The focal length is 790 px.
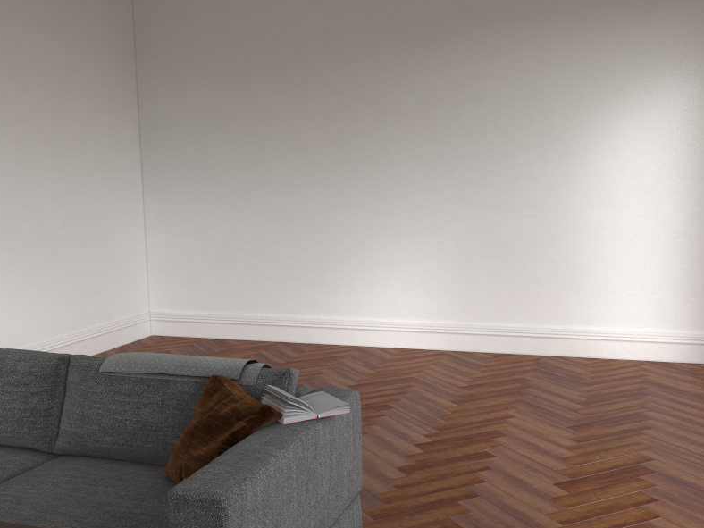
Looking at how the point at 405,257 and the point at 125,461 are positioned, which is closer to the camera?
the point at 125,461

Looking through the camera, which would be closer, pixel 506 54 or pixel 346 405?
pixel 346 405

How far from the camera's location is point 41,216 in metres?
6.57

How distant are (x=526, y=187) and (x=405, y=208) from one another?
3.52 feet

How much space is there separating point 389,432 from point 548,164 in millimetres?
2965

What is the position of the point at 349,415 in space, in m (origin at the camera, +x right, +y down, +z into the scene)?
(-0.01, 0.63, 3.25)

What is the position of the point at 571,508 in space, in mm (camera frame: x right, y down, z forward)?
(1014, 1133, 3662)

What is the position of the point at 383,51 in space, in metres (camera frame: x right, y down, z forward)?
(0.28, -1.86, 7.00)

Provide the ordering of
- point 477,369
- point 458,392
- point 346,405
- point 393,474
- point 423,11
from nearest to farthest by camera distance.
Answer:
point 346,405
point 393,474
point 458,392
point 477,369
point 423,11

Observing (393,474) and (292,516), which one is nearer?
(292,516)

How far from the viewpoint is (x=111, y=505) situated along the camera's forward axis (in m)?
2.82

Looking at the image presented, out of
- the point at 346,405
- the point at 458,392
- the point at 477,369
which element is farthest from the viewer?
the point at 477,369

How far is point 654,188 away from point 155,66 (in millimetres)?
4736

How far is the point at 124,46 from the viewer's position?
7.65 m

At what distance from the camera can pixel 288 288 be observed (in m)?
7.54

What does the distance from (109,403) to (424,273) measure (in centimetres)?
411

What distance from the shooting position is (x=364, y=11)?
7011 millimetres

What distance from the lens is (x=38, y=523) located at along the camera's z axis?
268 centimetres

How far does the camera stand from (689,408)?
519 centimetres

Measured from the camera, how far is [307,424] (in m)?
2.89

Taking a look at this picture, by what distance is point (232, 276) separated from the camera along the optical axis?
7723 millimetres

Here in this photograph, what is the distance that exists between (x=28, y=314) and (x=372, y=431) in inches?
128

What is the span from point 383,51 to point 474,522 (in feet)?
15.1
